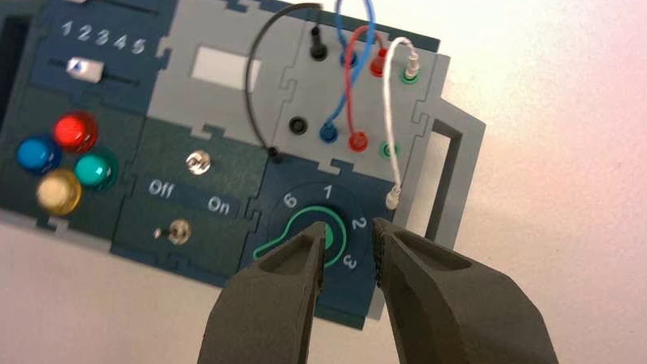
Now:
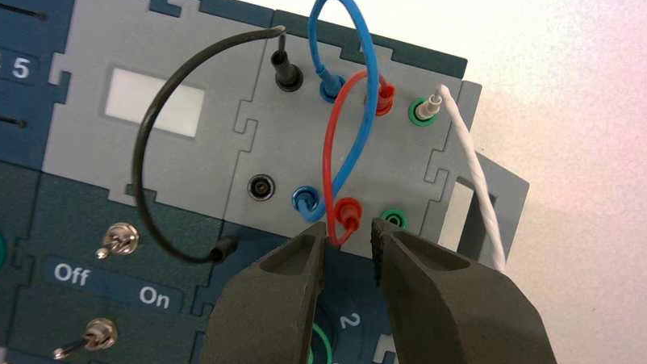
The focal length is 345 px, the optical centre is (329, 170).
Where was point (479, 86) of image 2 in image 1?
[448, 57]
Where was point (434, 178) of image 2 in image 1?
[418, 120]
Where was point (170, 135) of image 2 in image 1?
[236, 90]
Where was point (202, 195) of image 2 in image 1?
[256, 132]
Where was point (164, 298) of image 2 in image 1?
[225, 205]
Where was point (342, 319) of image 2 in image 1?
[353, 222]
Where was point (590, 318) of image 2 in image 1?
[554, 257]
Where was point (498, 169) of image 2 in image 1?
[463, 114]
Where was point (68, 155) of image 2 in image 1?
[165, 104]
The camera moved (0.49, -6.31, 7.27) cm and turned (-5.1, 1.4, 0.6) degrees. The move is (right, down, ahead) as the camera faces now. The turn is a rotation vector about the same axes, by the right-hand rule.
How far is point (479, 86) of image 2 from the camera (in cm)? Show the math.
Match in image 1: (448, 57)
Lens distortion: small
Corrected for the turn = (448, 57) rotated by (5.1, -1.4, -0.6) degrees = (441, 22)
Disparity in y = 22 - 86 = -64 px
Pixels from centre = 22 - 170 = -148 px
Depth = (focal length * move down - pixels from centre * move ahead) / disparity = (345 * (-6.31) - (-148) * 7.27) / (-64) = (-2176.95 - (-1075.96)) / (-64) = -1100.99 / (-64) = 17.2 cm
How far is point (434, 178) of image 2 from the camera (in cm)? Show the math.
Match in image 1: (418, 120)
Lens distortion: small
Corrected for the turn = (418, 120) rotated by (5.1, -1.4, -0.6) degrees = (410, 88)
Disparity in y = 88 - 178 = -90 px
Pixels from centre = 88 - 170 = -82 px
Depth = (focal length * move down - pixels from centre * move ahead) / disparity = (345 * (-6.31) - (-82) * 7.27) / (-90) = (-2176.95 - (-596.14)) / (-90) = -1580.81 / (-90) = 17.6 cm
